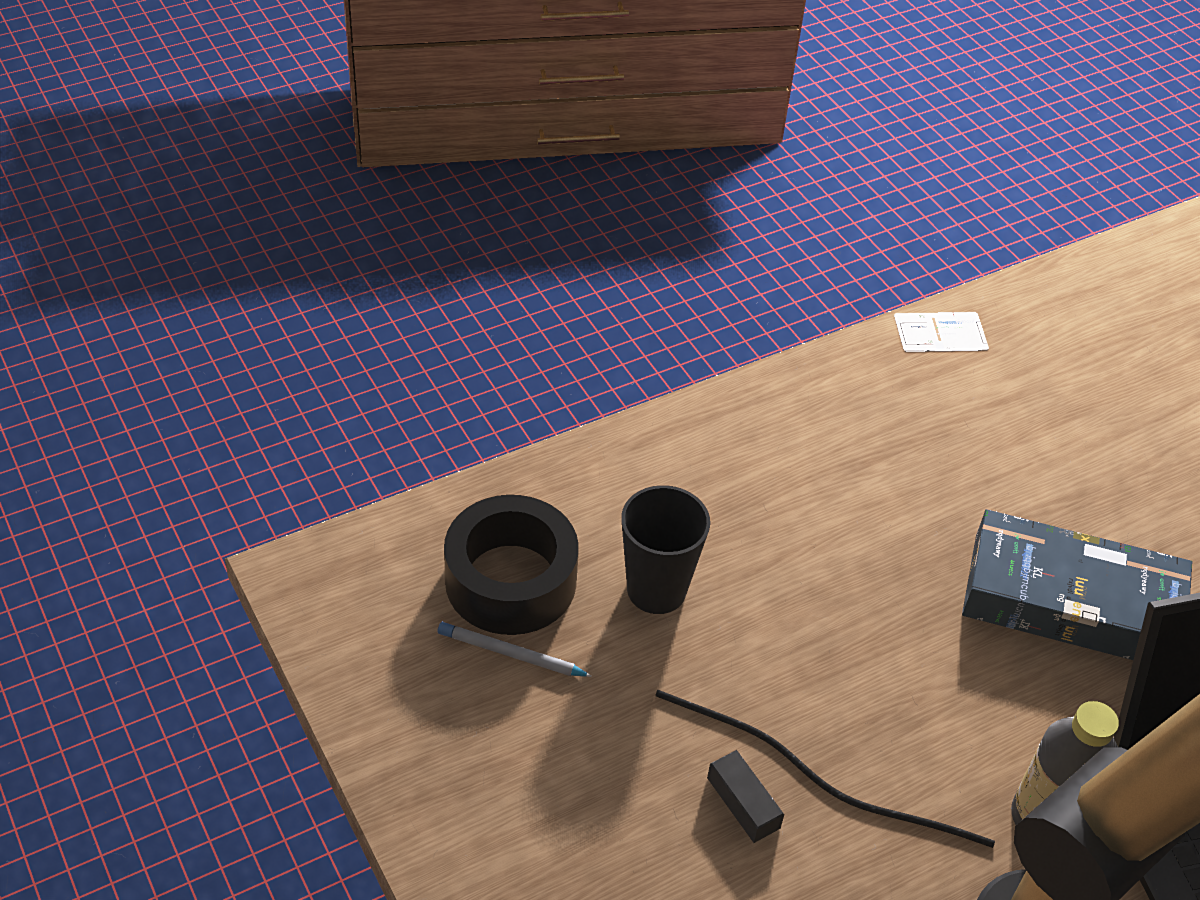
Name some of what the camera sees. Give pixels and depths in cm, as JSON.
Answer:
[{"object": "cup", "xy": [663, 531], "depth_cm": 138.9}]

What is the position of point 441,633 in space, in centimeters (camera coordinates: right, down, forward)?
(-13.2, 15.2, 135.8)

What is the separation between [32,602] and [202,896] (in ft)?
1.745

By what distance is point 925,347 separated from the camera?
1618mm

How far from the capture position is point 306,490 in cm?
245.2

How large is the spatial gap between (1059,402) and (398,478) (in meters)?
1.173

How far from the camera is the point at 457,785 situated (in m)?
1.271

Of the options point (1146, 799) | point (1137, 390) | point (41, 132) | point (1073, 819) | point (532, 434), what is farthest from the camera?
point (41, 132)

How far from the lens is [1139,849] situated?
3.313ft

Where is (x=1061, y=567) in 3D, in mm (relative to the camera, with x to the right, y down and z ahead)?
(394, 100, 1394)

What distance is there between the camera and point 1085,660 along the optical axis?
4.526ft

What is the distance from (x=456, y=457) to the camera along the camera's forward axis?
2.510m

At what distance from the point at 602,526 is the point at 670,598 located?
11.3 cm

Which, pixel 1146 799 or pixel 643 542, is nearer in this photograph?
pixel 1146 799

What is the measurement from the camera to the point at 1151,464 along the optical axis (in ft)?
5.023

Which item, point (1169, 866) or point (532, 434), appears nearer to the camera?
point (1169, 866)

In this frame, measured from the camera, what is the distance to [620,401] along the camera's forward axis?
260.5 cm

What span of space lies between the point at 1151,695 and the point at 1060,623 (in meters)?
0.161
